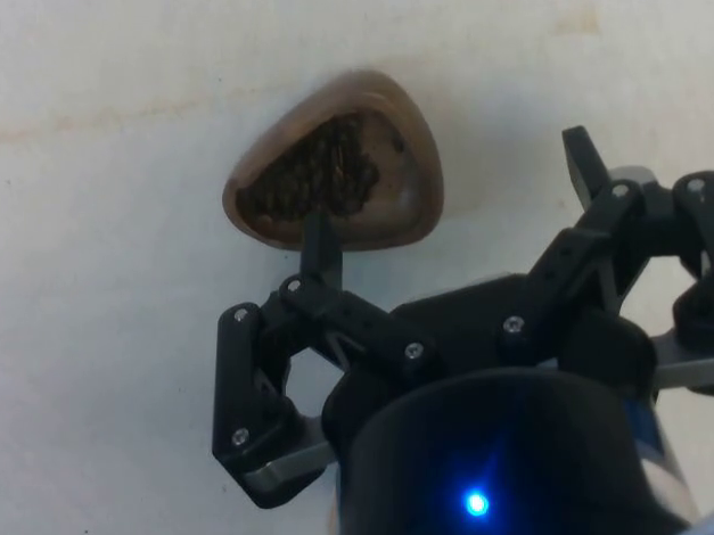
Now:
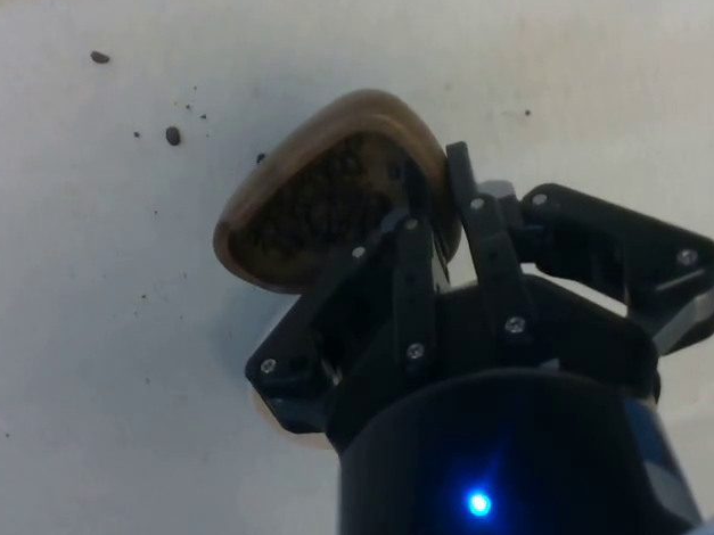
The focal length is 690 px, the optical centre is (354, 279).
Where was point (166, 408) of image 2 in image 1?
[243, 515]
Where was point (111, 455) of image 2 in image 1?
out of view
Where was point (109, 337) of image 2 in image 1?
[185, 447]
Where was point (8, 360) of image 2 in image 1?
[85, 463]
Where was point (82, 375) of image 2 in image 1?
[158, 480]
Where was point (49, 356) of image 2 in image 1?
[125, 462]
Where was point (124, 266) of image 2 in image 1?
[199, 381]
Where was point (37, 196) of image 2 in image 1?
[109, 313]
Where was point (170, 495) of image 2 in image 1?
out of view
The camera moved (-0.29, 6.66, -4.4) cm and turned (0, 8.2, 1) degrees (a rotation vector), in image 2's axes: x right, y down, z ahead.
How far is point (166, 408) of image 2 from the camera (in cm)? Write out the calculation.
Match in image 1: (243, 515)
Lens distortion: small
Corrected for the turn = (243, 515) rotated by (0, -8.2, -1) degrees = (143, 526)
Disparity in y = 526 - 408 = 118 px
Pixels from centre = 526 - 279 = 247 px
Depth = (focal length * move down - pixels from centre * move ahead) / disparity = (690 * 6.66 - 247 * (-4.4)) / 118 = (4595.4 - (-1086.8)) / 118 = 5682.2 / 118 = 48.2 cm
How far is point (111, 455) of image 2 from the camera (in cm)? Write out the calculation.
Match in image 1: out of view, so can't triangulate
Depth ~ 51.0 cm
